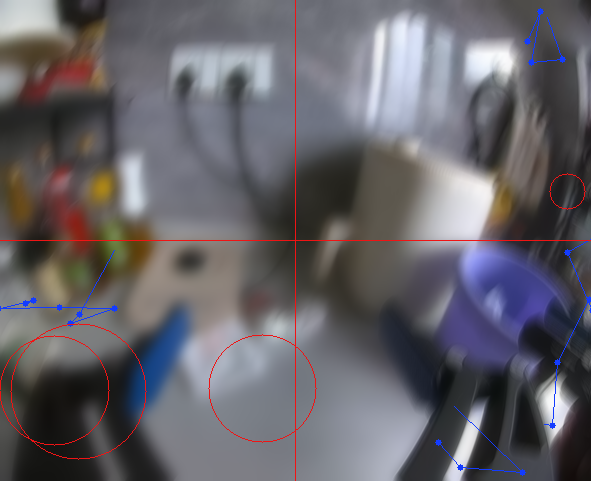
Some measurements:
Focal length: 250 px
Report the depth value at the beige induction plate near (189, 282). 14.4 in.
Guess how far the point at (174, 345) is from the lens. 3.6 in.
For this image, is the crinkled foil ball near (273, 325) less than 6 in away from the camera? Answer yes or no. No.
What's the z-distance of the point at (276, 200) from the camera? 19.0 in.
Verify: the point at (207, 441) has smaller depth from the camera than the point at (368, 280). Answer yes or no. Yes.
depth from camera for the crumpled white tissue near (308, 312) 13.8 in.
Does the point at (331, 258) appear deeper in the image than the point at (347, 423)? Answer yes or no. Yes.
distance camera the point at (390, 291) 13.6 in.
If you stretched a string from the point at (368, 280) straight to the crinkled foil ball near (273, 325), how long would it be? 6.2 in.
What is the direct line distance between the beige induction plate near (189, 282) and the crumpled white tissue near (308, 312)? 7.4 in.
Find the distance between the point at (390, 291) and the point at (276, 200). 10.6 in.
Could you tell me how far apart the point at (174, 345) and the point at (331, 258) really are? 12.7 in.
